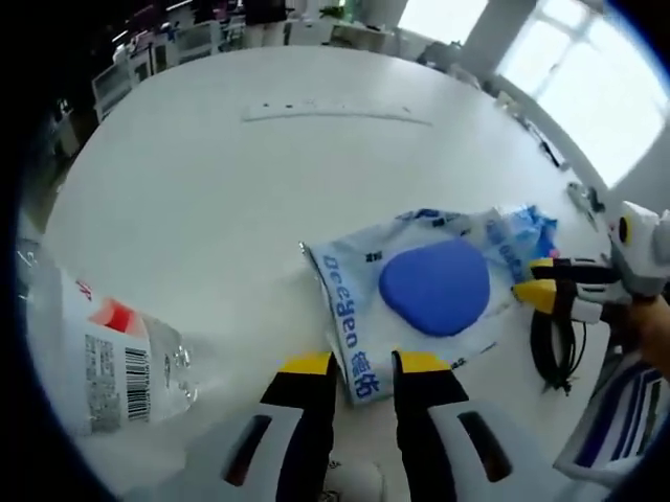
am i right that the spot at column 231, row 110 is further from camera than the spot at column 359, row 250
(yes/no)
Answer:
yes
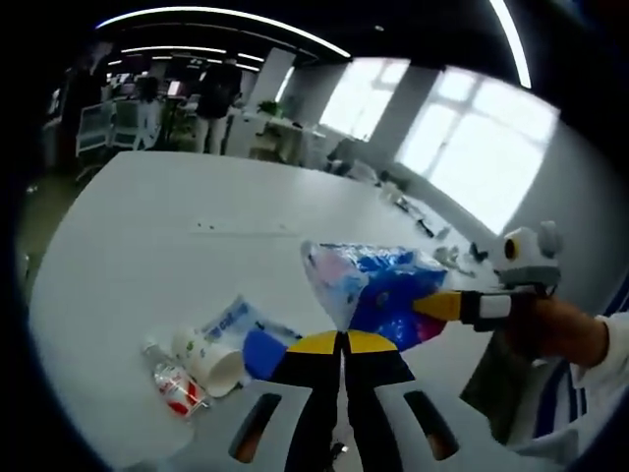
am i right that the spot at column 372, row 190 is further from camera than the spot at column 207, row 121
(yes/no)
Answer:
no
